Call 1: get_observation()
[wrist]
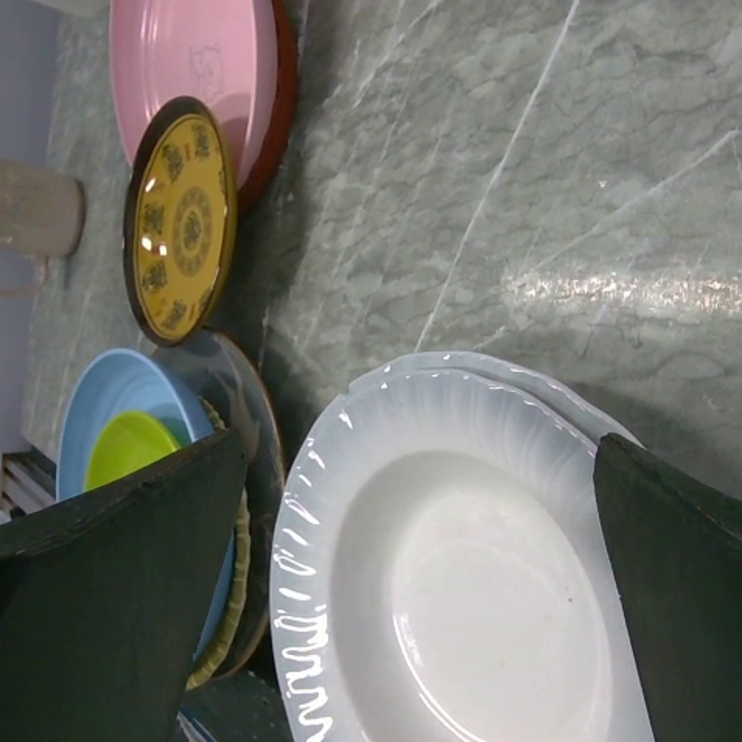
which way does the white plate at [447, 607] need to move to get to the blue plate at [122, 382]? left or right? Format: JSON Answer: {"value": "left"}
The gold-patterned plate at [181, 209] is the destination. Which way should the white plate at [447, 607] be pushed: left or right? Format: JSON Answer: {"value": "left"}
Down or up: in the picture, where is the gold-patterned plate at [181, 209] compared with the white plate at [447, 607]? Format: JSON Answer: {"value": "up"}
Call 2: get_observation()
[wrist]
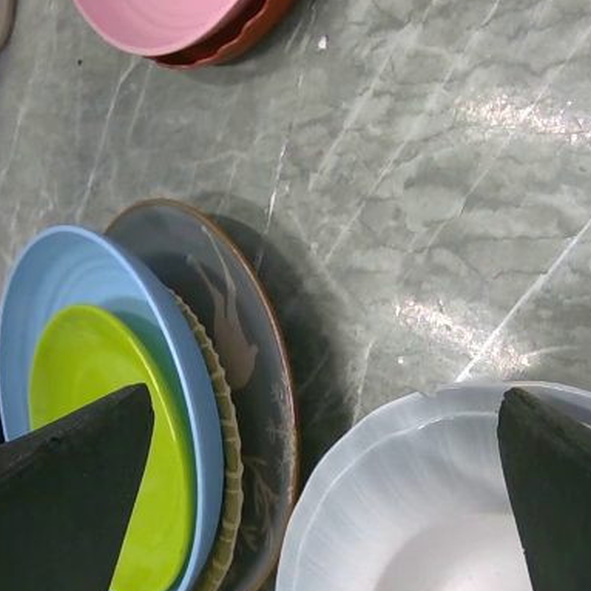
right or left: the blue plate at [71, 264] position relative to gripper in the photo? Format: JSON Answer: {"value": "left"}
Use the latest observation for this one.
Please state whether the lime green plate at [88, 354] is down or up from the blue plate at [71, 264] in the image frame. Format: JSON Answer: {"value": "down"}
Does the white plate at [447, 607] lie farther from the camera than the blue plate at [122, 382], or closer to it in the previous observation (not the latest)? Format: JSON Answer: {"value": "closer"}
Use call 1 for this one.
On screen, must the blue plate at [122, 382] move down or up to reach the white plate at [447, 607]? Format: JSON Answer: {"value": "down"}
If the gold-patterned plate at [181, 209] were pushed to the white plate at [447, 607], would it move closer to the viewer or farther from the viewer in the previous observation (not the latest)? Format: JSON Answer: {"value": "closer"}
